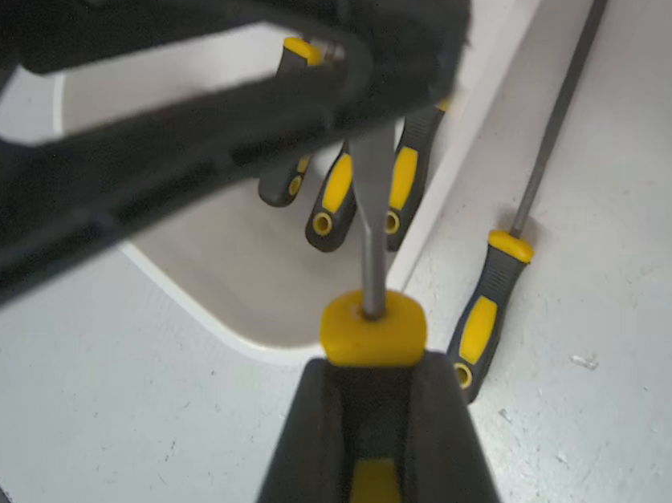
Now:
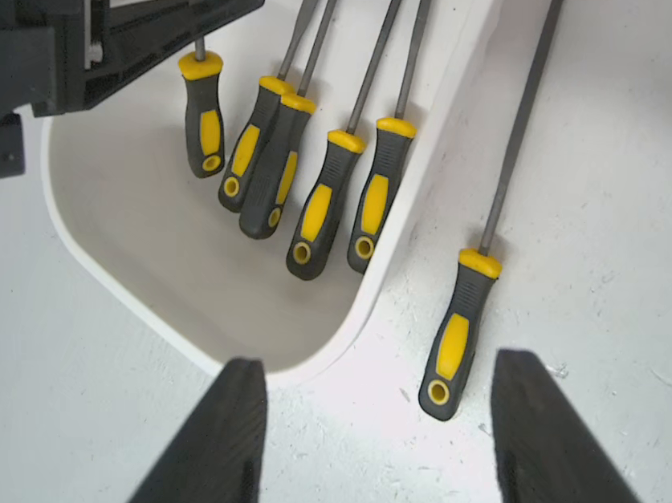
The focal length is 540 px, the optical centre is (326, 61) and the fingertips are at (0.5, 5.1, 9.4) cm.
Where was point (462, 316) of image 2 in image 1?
[489, 299]
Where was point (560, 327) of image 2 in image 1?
[592, 317]
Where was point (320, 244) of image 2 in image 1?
[342, 215]
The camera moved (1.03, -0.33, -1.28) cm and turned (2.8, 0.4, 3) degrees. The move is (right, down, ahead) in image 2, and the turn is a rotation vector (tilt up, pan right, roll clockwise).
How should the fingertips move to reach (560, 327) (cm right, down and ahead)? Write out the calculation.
In image 1: (592, 317)
Lens distortion: small
Without the rotation = (592, 317) rotated by (-2.8, -0.4, -3) degrees = (608, 334)
Disparity in x = 608 - 560 = 48 px
Pixels from centre = 608 - 326 = 282 px
Depth = (focal length * move right - pixels from centre * move ahead) / disparity = (540 * 1.03 - 282 * (-1.28)) / 48 = (556.2 - (-360.96)) / 48 = 917.16 / 48 = 19.1 cm
Right of the camera ~ 8.2 cm
Down from the camera ~ 8.8 cm
From the fingertips = (right, down, depth) - fingertips = (8.2, 8.8, 19.1) - (0.5, 5.1, 9.4) = (7.7, 3.7, 9.7) cm
Is that point where the fingertips would close? no
